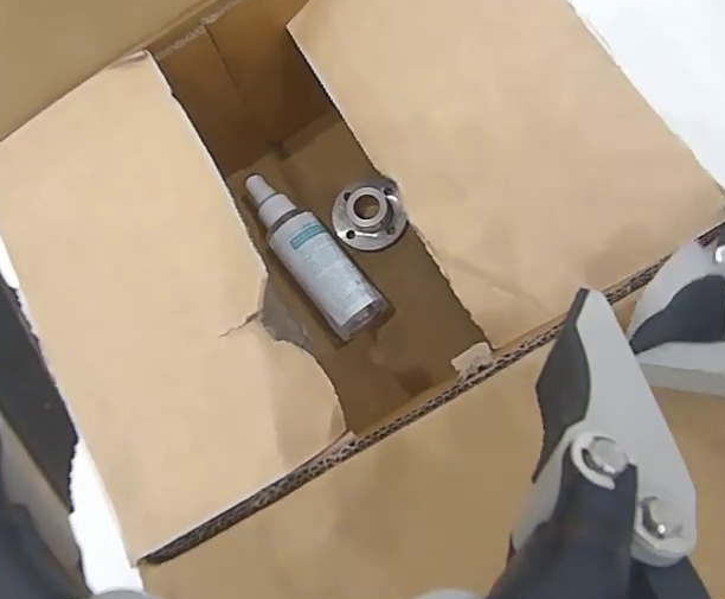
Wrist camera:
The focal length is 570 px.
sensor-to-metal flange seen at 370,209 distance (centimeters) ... 39.9
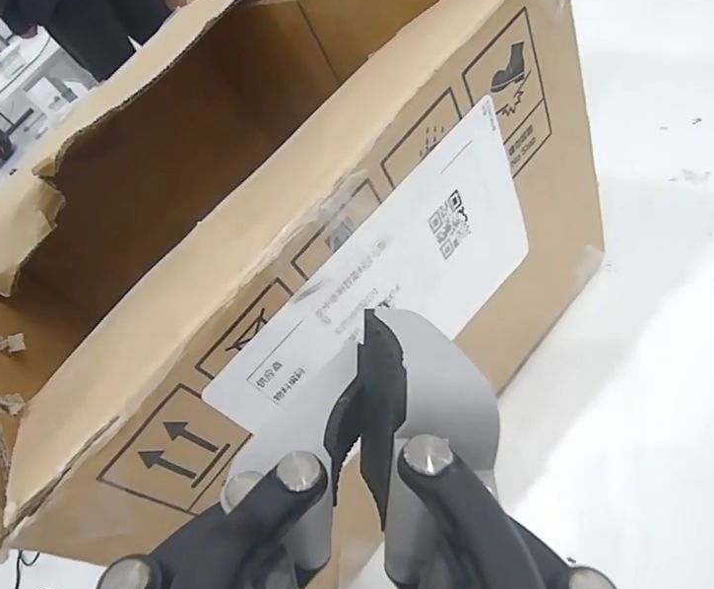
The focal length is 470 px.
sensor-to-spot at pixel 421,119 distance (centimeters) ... 14.3
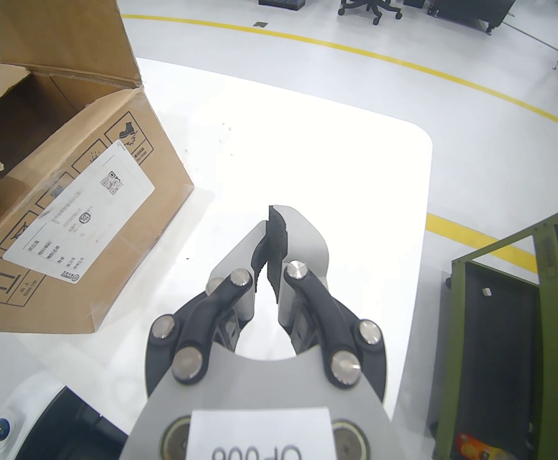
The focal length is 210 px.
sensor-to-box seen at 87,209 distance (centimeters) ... 18.8
